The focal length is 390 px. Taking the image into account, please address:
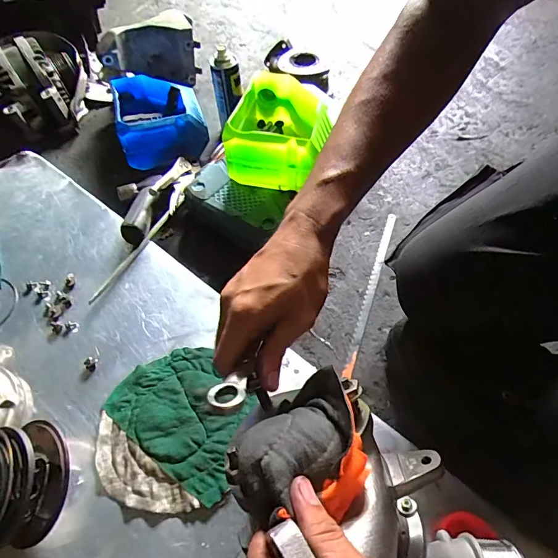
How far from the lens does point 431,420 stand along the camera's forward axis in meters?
0.469

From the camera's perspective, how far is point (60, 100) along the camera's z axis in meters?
0.741

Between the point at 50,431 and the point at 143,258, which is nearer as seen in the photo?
the point at 50,431

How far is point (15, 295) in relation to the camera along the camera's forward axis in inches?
21.74

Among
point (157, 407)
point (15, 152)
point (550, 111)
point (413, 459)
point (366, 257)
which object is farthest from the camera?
point (550, 111)

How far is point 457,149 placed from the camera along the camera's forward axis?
2.445 feet

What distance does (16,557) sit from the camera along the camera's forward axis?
0.379 metres

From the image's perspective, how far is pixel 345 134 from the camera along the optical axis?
331 mm

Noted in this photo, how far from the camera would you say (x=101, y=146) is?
31.93 inches

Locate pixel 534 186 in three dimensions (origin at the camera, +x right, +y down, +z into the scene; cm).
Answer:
(23.8, -8.6, 36.6)

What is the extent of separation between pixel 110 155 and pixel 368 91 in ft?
2.073

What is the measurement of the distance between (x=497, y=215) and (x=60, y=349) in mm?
530

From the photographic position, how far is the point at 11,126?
732 millimetres

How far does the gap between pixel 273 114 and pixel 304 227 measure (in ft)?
1.506

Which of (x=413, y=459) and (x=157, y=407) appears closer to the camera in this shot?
(x=413, y=459)

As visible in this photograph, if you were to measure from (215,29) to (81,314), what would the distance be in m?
0.874

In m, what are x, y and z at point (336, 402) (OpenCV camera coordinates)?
(0.038, 0.082, 0.259)

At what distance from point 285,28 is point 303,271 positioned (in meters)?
1.021

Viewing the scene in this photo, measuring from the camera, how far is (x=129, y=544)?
15.12 inches

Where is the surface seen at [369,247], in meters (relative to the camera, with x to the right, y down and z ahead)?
(0.144, -0.050, 0.623)

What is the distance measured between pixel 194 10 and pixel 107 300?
36.48 inches

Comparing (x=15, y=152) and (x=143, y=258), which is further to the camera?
(x=15, y=152)

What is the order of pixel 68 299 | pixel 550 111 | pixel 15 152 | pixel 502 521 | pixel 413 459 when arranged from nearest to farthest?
pixel 413 459 → pixel 502 521 → pixel 68 299 → pixel 15 152 → pixel 550 111
